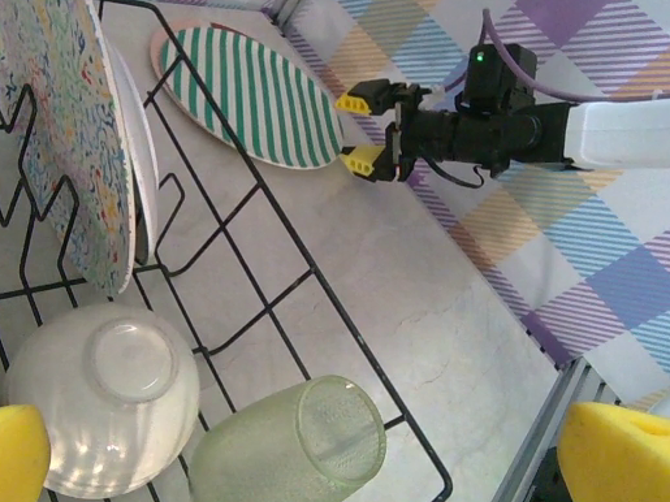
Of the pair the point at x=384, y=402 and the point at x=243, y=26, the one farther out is the point at x=243, y=26.
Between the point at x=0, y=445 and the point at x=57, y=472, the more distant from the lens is the point at x=57, y=472.
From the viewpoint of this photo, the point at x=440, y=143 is 0.58m away.
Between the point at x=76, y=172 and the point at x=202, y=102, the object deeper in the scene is the point at x=202, y=102.
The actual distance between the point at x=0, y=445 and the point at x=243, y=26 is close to 0.78m.
